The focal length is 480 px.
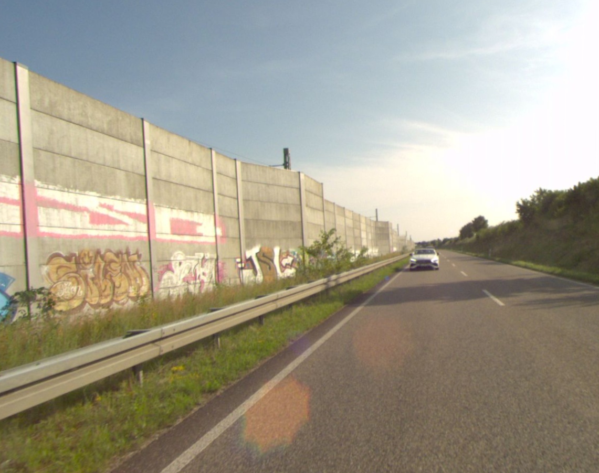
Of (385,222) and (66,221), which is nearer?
(66,221)

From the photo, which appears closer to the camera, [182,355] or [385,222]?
[182,355]

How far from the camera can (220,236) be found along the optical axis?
78.5ft

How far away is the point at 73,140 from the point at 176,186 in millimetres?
5205

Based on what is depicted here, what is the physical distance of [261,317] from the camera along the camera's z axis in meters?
8.90

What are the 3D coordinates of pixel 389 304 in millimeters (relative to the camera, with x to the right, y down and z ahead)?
(2707, 1981, 13704)

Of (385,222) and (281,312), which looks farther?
(385,222)

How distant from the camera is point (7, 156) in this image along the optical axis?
13854 millimetres

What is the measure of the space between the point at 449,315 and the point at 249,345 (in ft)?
15.7

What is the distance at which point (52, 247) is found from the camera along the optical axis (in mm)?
14866

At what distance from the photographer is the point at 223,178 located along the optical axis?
81.0 feet

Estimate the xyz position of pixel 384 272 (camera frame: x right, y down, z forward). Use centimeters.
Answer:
(493, 205, 2651)

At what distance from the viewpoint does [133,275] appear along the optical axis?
17.9 meters

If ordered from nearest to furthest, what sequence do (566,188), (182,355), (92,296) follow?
(182,355) → (92,296) → (566,188)

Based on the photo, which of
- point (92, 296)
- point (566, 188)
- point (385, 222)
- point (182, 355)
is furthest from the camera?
point (385, 222)

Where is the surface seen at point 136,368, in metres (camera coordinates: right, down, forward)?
(-1.55, 1.37, 5.51)

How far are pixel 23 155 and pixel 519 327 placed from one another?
1270 centimetres

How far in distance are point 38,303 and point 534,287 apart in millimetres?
14811

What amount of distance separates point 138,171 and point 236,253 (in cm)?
779

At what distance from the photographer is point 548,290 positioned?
14295 millimetres

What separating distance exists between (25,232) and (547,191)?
57635 millimetres

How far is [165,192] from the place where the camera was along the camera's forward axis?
1999 cm

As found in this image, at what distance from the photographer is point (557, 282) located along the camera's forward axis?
16.8 m
